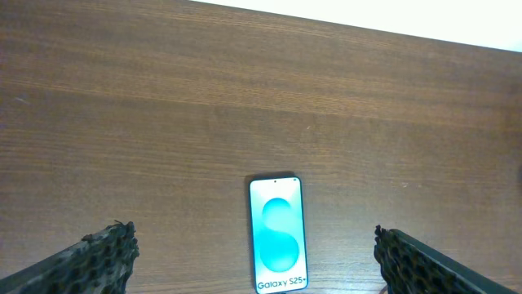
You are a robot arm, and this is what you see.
Suppose you drive the end effector forward by 4 inches. Would you still come up short of the phone @ x=277, y=235?
Yes.
With respect to the gripper, is the phone @ x=277, y=235 located on the left or on the right?
Right.
